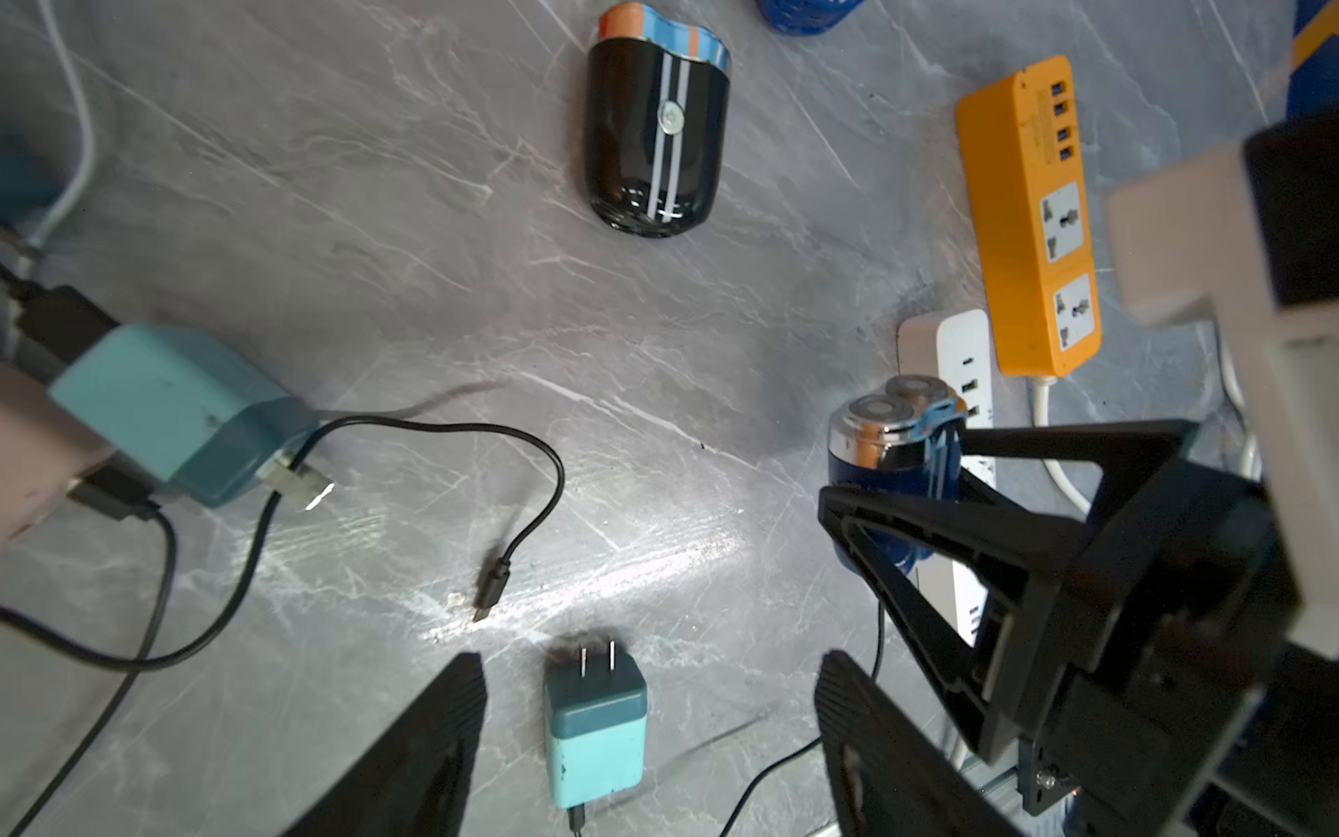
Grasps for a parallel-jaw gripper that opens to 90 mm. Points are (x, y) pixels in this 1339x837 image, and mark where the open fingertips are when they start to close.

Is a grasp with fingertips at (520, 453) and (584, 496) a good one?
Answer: Yes

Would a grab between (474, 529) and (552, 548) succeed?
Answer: Yes

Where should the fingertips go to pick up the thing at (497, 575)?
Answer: [[481, 527], [545, 552]]

